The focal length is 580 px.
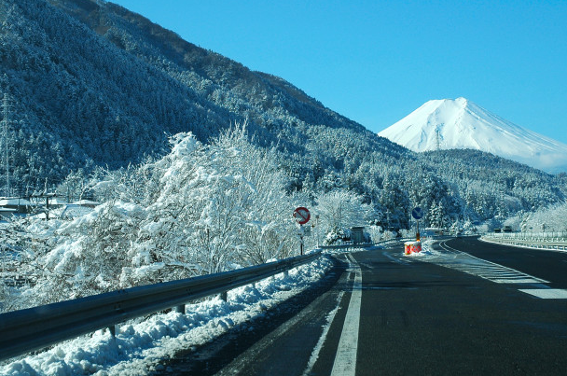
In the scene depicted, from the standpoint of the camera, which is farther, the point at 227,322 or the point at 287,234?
the point at 287,234

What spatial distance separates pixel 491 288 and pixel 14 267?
13161 millimetres

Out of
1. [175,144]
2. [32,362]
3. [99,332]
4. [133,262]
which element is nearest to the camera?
[32,362]

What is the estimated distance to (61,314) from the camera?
5790 mm

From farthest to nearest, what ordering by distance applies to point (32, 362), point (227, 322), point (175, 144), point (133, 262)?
point (175, 144) → point (133, 262) → point (227, 322) → point (32, 362)

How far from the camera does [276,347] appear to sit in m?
7.55

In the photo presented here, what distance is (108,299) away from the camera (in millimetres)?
6842

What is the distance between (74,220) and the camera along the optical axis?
597 inches

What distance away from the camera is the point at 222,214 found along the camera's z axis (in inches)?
754

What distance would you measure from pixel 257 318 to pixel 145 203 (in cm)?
816

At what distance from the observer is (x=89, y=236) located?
15.6 metres

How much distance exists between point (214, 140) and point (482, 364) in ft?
69.5

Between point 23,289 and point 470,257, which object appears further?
point 470,257

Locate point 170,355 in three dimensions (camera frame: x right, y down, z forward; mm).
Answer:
(-1380, 2039, 7123)

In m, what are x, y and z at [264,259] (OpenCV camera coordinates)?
(-0.92, 3.48, 27.98)

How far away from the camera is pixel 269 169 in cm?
3062

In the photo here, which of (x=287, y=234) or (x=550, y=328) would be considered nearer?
(x=550, y=328)

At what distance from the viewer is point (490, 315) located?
9854 millimetres

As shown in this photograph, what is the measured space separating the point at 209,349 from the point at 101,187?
945 cm

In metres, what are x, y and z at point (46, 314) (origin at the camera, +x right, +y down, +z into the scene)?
(-2.22, 1.19, 5.51)

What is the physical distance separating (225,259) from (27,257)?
6075 mm

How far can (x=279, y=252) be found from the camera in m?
30.4

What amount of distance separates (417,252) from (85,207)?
28721 millimetres
